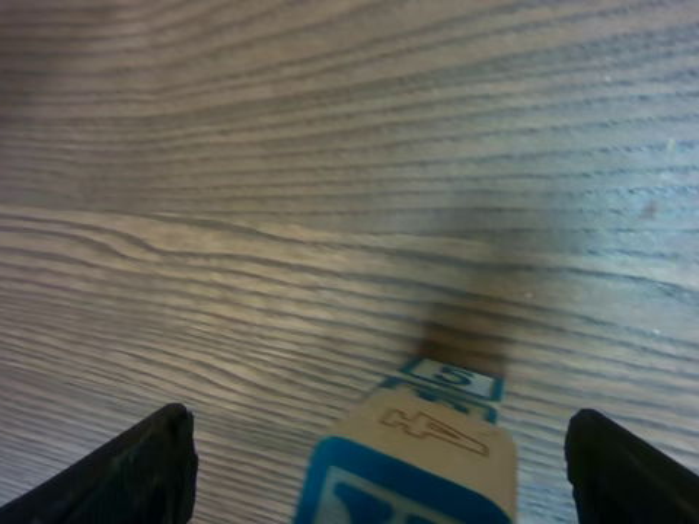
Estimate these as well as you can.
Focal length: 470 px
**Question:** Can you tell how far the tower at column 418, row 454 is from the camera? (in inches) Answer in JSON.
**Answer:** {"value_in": 3.0}

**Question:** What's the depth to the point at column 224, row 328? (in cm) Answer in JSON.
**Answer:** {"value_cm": 18.1}

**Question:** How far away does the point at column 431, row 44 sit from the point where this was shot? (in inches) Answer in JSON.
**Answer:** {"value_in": 6.2}

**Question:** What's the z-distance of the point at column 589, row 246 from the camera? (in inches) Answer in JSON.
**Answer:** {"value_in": 5.4}

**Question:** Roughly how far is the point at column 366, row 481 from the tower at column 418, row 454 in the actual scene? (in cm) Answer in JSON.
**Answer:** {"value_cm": 1.0}

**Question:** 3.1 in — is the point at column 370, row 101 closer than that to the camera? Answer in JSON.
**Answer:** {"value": false}

